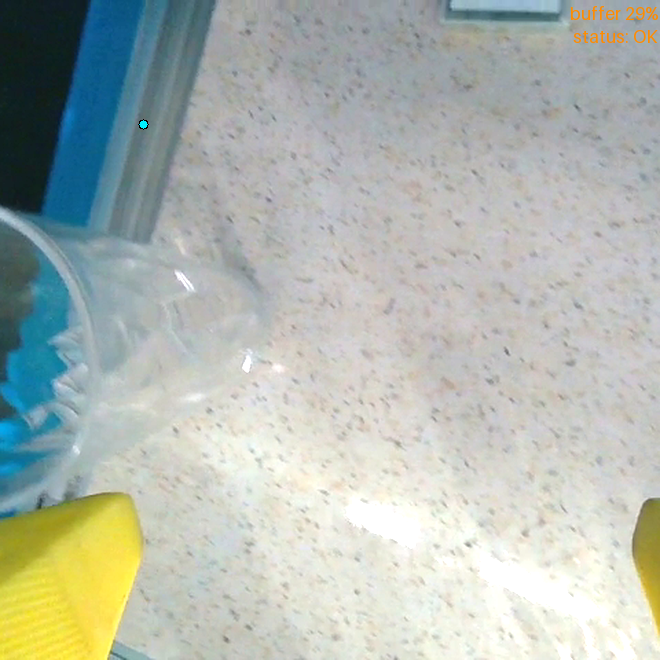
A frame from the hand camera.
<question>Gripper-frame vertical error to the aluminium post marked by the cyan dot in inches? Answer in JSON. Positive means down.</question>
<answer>{"down_in": -1.6}</answer>
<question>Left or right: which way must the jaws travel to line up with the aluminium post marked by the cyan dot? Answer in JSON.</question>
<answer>{"answer": "left"}</answer>
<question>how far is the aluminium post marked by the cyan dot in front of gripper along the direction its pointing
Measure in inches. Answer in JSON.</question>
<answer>{"answer_in": 9.0}</answer>
